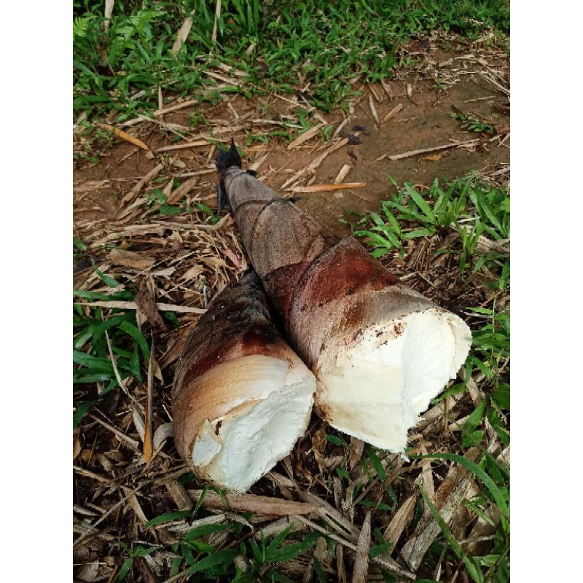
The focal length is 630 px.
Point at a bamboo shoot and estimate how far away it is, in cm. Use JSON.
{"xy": [348, 317], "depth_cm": 60.6}
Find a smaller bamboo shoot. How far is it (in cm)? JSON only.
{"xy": [240, 391], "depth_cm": 56.8}
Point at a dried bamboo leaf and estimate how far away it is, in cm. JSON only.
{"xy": [253, 503], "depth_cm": 64.9}
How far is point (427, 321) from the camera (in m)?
0.61
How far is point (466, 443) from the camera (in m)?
0.68
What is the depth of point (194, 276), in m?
0.87
